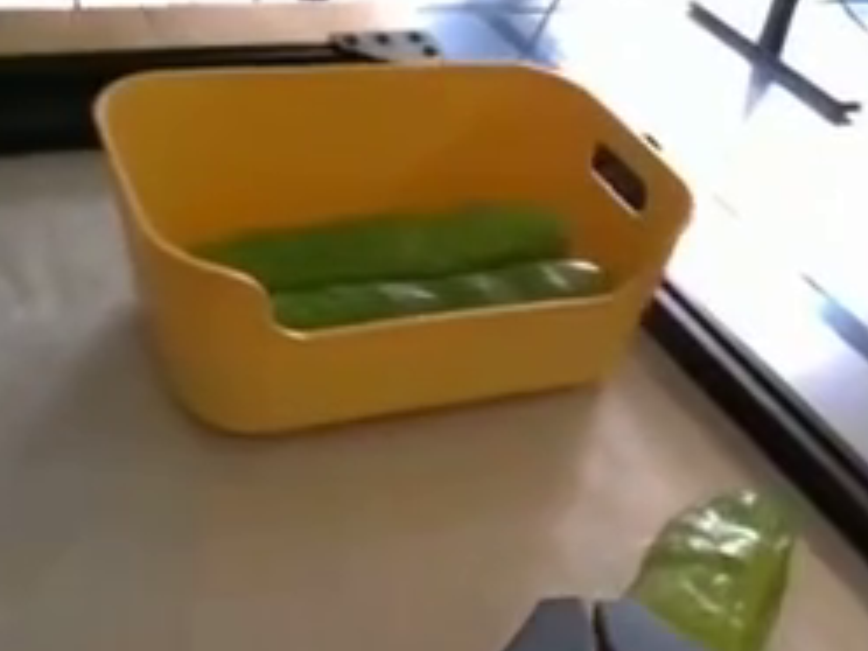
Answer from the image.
For the yellow basket, the width is 20.8 cm.
Along the camera's viewing axis, the cucumber at [715, 561] is 33.6 cm out.
The yellow basket is at a depth of 47.4 cm.
